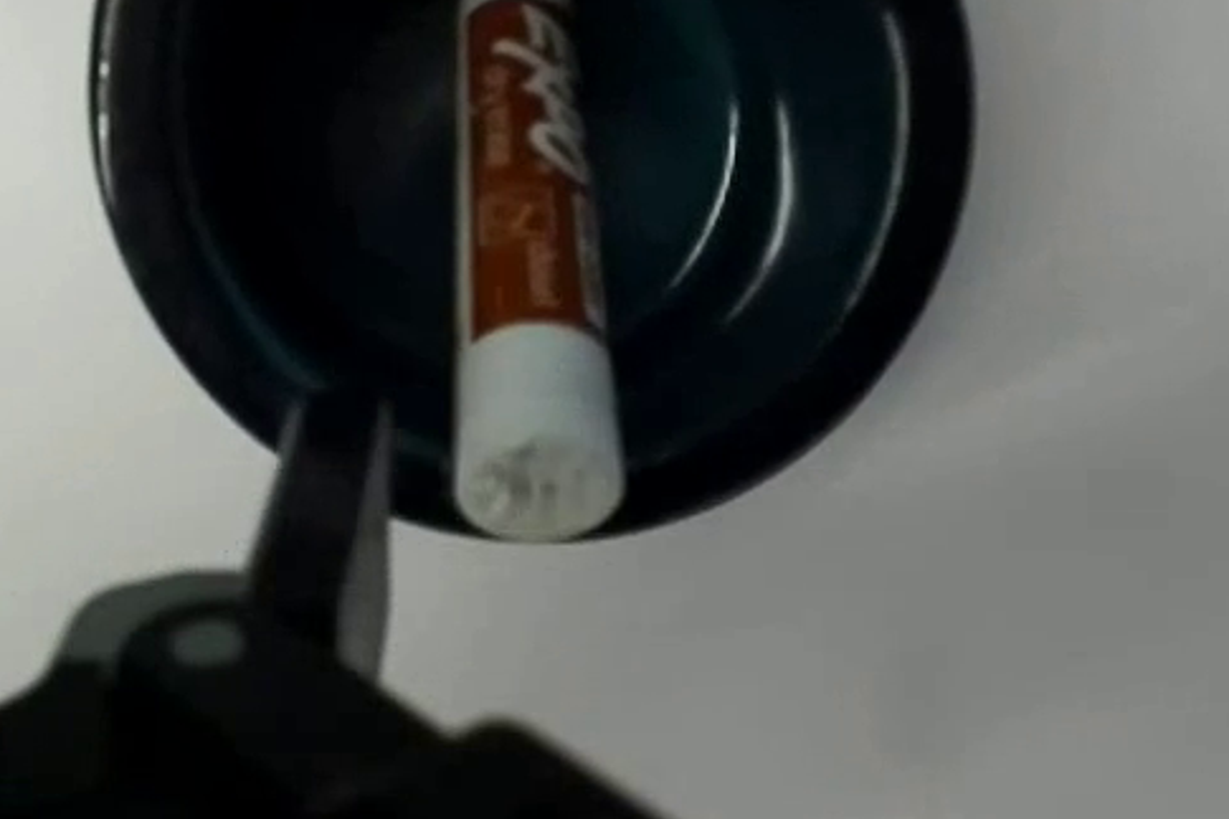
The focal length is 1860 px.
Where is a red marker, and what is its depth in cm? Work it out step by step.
Position in the image: (528, 168)
Edge pixels: (457, 228), (594, 219)
Apparent size = sqrt((594 - 457)^2 + (228 - 219)^2) = 137 px
Actual size: about 1.5 cm
Depth = focal length * actual size / apparent size = 1860 * 1.5 / 137 = 20.4 cm
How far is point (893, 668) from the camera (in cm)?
31.4
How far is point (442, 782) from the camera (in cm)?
9.4
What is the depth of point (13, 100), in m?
0.300
